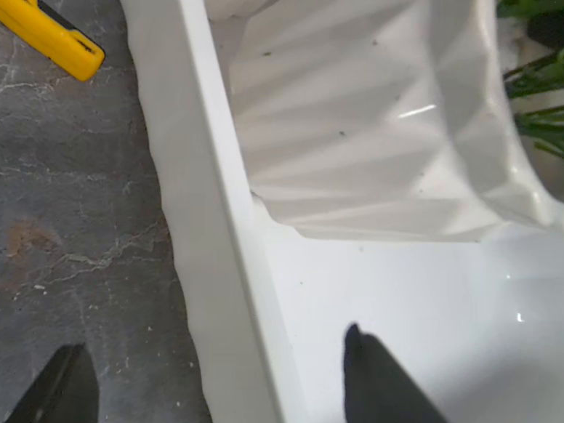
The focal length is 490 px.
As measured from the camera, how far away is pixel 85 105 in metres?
0.198

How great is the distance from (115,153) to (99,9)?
69mm

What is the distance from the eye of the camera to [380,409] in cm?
8.7

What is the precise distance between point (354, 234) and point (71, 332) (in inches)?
4.59

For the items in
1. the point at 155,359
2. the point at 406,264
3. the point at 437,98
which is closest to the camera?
the point at 437,98

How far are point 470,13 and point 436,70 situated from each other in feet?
0.052

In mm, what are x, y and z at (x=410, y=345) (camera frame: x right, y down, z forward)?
(61, 65, 297)

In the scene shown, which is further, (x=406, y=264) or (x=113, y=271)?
(x=406, y=264)

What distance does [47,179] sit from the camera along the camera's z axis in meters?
0.176

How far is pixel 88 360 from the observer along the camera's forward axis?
3.43 inches

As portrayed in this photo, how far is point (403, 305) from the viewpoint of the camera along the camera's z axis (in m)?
0.302

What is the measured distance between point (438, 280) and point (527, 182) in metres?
0.164

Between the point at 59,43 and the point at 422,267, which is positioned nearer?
the point at 59,43

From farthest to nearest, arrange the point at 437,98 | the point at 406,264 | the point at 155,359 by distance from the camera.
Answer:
the point at 406,264 > the point at 155,359 > the point at 437,98

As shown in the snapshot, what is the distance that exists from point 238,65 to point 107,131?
62 millimetres

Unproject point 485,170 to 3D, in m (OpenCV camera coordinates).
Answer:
(0.054, -0.012, 0.166)

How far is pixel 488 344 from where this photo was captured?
1.061 ft

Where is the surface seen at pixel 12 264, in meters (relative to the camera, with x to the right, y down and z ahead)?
(-0.096, 0.019, 0.159)

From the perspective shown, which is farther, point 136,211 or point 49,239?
point 136,211

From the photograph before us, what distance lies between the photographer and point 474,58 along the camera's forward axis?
15.6 cm

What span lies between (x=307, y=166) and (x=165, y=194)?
2.06 inches

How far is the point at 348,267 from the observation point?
280mm

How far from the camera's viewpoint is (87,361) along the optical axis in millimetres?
87
